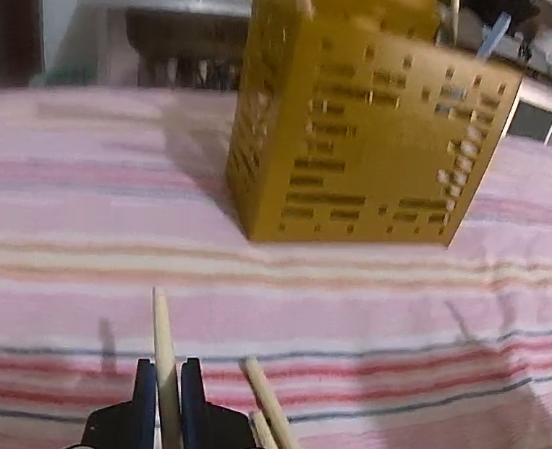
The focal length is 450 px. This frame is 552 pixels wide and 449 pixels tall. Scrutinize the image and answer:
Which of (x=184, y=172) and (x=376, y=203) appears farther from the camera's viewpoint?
(x=184, y=172)

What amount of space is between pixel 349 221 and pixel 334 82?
88mm

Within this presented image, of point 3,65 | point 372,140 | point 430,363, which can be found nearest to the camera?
point 430,363

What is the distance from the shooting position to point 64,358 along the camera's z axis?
0.525 ft

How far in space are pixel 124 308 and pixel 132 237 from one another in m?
0.048

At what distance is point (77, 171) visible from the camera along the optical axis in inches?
10.15

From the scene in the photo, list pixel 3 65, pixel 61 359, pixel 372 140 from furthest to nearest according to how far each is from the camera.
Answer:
pixel 3 65 → pixel 372 140 → pixel 61 359

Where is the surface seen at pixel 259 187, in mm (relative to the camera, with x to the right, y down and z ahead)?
(-9, -20, 237)

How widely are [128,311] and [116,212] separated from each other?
0.071 meters

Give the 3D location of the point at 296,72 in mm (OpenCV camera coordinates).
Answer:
(11, -68, 195)

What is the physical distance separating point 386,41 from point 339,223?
0.108m

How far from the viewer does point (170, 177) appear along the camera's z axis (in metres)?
0.277

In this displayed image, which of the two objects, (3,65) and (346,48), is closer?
(346,48)

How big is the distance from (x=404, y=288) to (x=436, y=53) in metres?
0.129

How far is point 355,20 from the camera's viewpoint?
0.262 m

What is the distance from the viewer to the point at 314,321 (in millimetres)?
213

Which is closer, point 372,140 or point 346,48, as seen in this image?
point 346,48

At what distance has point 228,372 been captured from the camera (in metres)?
0.178

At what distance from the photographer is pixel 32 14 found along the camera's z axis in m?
1.193

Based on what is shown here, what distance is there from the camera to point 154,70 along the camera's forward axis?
106.7 centimetres

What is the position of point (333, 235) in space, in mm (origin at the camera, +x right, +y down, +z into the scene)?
(34, 6, 265)

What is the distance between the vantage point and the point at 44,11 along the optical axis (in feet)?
3.937

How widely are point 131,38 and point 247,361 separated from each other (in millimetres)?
973
